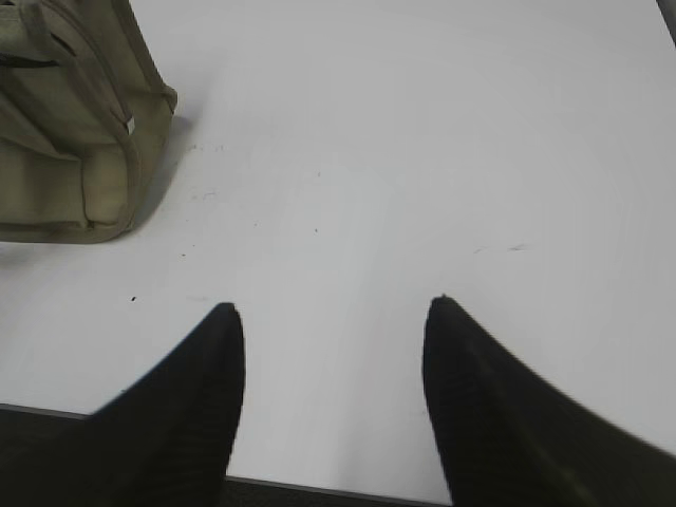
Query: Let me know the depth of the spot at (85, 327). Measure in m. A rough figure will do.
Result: The camera is 0.37 metres from the spot at (85, 327).
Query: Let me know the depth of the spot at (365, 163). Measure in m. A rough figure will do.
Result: The camera is 0.45 metres from the spot at (365, 163).
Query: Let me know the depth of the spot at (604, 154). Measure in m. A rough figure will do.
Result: The camera is 0.45 metres from the spot at (604, 154).
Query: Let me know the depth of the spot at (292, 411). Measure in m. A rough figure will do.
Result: The camera is 0.33 metres from the spot at (292, 411).
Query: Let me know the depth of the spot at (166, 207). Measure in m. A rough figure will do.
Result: The camera is 0.42 metres from the spot at (166, 207).
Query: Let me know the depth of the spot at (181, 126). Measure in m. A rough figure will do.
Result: The camera is 0.47 metres from the spot at (181, 126).
